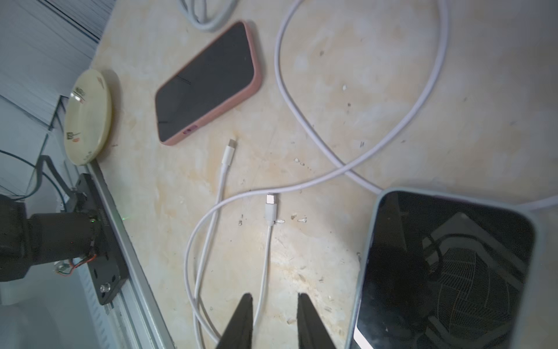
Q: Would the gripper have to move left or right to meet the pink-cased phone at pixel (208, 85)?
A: left
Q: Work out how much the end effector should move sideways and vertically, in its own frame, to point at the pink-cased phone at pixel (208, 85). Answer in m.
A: left 0.074 m, up 0.083 m
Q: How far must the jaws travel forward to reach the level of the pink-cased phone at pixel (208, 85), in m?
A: around 0.168 m
